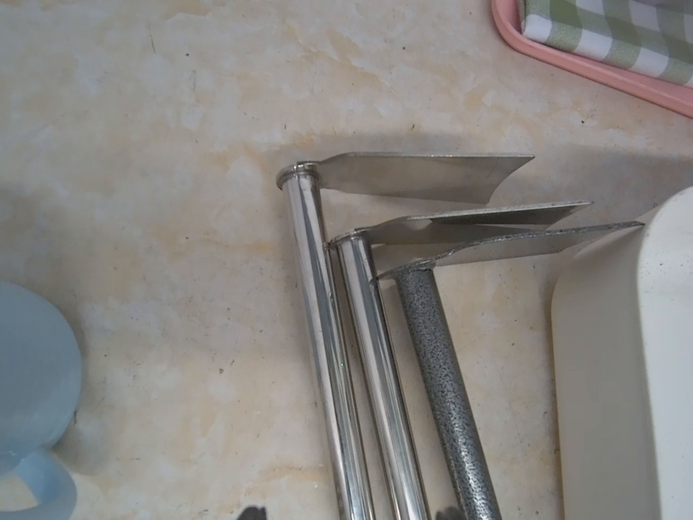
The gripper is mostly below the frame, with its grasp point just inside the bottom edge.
(1) Horizontally speaking, is the green checked cloth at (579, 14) right of the tool tip? True or false?
Solution: true
(2) What's the approach-axis offset to the green checked cloth from the fingertips, in metres? Leave out the unit.
Solution: 0.254
